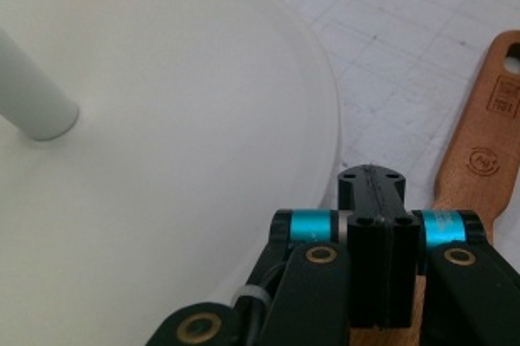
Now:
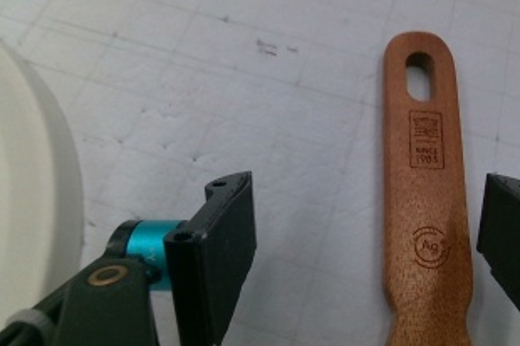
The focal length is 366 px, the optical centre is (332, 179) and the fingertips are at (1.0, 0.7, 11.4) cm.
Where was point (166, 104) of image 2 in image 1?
[411, 94]
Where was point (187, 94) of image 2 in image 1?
[428, 90]
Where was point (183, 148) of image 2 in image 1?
[423, 128]
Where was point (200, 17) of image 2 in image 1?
[442, 37]
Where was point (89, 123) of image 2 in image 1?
[350, 93]
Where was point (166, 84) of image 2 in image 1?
[412, 79]
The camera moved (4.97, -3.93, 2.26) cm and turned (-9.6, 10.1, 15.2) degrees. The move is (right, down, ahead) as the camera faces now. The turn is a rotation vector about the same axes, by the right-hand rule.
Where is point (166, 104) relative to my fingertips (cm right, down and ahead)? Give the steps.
Same point in image 1: (411, 94)
Lens distortion: small
With the camera's turn undone = (411, 94) rotated by (9.6, -10.1, -15.2) degrees = (314, 18)
Parallax in x = 314 - 166 = 148 px
Pixels from centre = 314 - 332 = -18 px
Depth = (focal length * move right - pixels from centre * move ahead) / parallax = (366 * 4.97 - (-18) * 2.26) / 148 = (1819.02 - (-40.68)) / 148 = 1859.7 / 148 = 12.6 cm
Right of the camera = (x - centre x) * depth / focal length = (166 - 332) * 12.6 / 366 = -5.7 cm
Down from the camera = (y - centre y) * depth / focal length = (104 - 179) * 12.6 / 366 = -2.6 cm
From the fingertips = (right, down, depth) - fingertips = (-5.7, -2.6, 12.6) - (1.0, 0.7, 11.4) = (-6.7, -3.3, 1.2) cm
Between the fingers? no
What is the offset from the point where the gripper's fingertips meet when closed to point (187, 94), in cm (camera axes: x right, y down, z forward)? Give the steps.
Same point in image 1: (428, 90)
Lens distortion: small
With the camera's turn undone = (428, 90) rotated by (9.6, -10.1, -15.2) degrees = (330, 11)
Parallax in x = 330 - 187 = 143 px
Pixels from centre = 330 - 332 = -2 px
Depth = (focal length * move right - pixels from centre * move ahead) / parallax = (366 * 4.97 - (-2) * 2.26) / 143 = (1819.02 - (-4.52)) / 143 = 1823.54 / 143 = 12.8 cm
Right of the camera = (x - centre x) * depth / focal length = (187 - 332) * 12.8 / 366 = -5.1 cm
Down from the camera = (y - centre y) * depth / focal length = (94 - 179) * 12.8 / 366 = -3.0 cm
From the fingertips = (right, down, depth) - fingertips = (-5.1, -3.0, 12.8) - (1.0, 0.7, 11.4) = (-6.1, -3.7, 1.4) cm
Between the fingers? no
